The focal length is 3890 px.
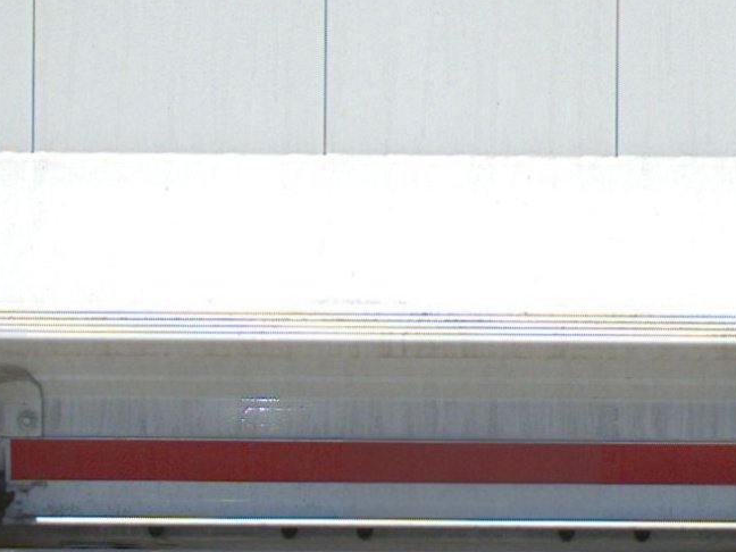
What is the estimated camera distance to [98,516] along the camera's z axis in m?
4.64

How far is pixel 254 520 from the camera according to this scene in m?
4.69

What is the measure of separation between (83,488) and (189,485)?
0.44ft

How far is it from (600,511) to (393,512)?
25 centimetres

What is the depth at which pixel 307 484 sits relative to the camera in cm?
463

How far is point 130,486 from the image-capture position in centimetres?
464

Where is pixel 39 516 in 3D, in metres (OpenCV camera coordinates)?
(-0.39, 0.28, 4.64)

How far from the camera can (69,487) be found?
183 inches

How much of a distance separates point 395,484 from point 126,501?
320mm

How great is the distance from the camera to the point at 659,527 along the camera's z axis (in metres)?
4.62

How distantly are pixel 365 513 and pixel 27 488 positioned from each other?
16.2 inches

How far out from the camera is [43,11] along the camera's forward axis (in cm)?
485

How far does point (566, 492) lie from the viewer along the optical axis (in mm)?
4433

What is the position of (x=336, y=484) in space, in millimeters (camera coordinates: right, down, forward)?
(-37, 246, 4633)

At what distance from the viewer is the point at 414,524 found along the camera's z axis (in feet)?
15.9

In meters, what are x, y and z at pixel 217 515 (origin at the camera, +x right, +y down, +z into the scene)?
(-0.18, 0.28, 4.64)
